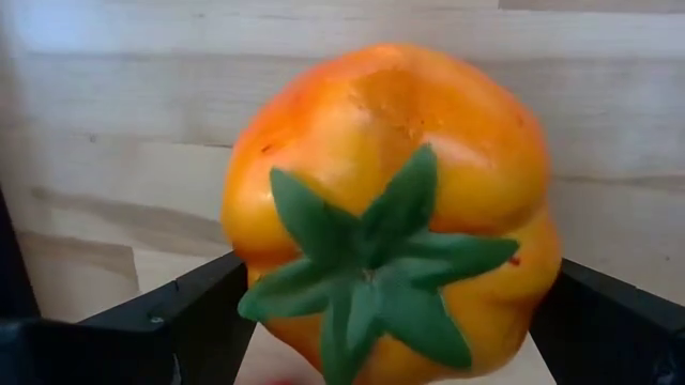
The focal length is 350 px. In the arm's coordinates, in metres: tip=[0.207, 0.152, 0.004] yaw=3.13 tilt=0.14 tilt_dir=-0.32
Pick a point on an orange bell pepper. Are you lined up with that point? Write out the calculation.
Orange bell pepper: pixel (396, 203)
Spot straight below the gripper: (377, 256)
Error right in the image ≈ 0.005 m
Error up in the image ≈ 0.029 m
Image right, in the arm's axes = (cos(yaw), sin(yaw)) = (cos(3.13), sin(3.13)) = (-1.000, 0.012)
Image up, in the arm's axes = (-sin(yaw), cos(yaw)) = (-0.012, -1.000)
Move = error right × image right + error up × image up = 0.005 × (-1.000, 0.012) + 0.029 × (-0.012, -1.000) = (-0.005, -0.029) m
Goal = tip + move = (0.207, 0.152) + (-0.005, -0.029) = (0.202, 0.123) m
Length of the move = √((-0.005)² + (-0.029)²) = 0.029 m
Lined up (within 0.02 m)? 0.029 ≥ 0.02, so no
